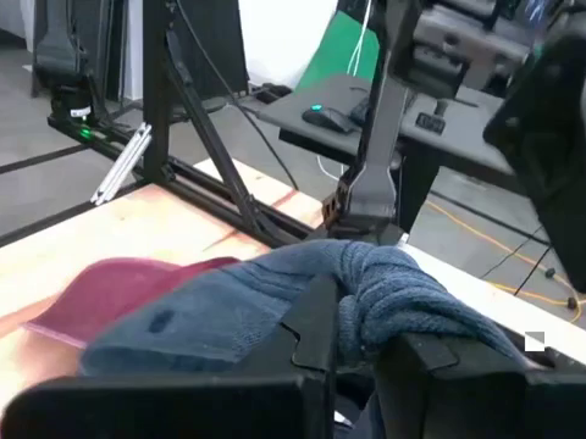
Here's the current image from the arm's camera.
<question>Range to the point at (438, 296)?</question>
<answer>Close to 7.8 cm.</answer>
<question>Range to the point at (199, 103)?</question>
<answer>Close to 61.4 cm.</answer>
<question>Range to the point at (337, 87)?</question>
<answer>Close to 125.7 cm.</answer>
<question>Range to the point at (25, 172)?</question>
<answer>Close to 211.9 cm.</answer>
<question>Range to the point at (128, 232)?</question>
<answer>Close to 60.9 cm.</answer>
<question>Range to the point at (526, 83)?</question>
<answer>Close to 13.4 cm.</answer>
